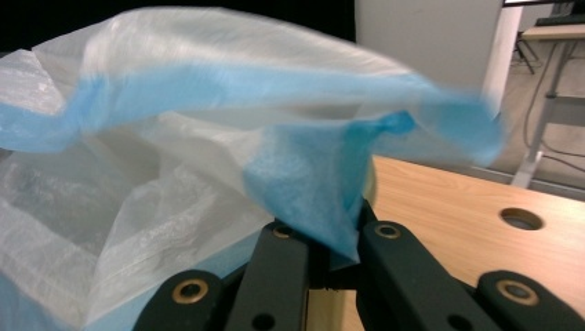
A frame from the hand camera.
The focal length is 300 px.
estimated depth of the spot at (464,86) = 1599 mm
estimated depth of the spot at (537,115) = 2203 mm
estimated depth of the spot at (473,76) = 1555 mm
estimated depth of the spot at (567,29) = 1139 mm
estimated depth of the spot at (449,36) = 1544 mm
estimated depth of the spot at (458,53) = 1548 mm
